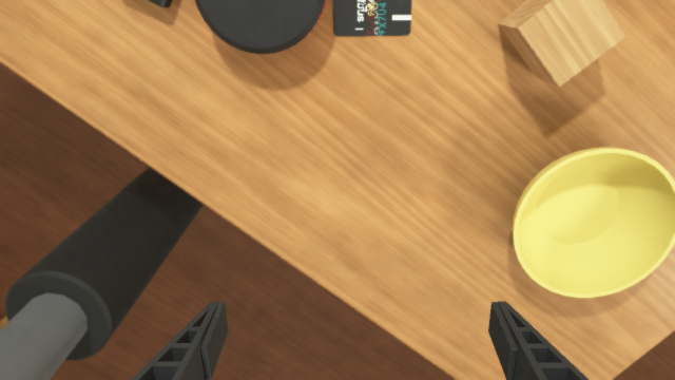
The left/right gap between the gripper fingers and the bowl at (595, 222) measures 18.8 cm right.
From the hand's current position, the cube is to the right.
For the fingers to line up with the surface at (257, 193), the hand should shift 7.6 cm left.
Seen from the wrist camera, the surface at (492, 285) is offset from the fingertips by 11.6 cm right.
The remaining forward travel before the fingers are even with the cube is 18.4 cm.
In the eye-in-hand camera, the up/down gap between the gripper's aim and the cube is 7.2 cm up.
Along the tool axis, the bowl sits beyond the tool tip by 22.4 cm.
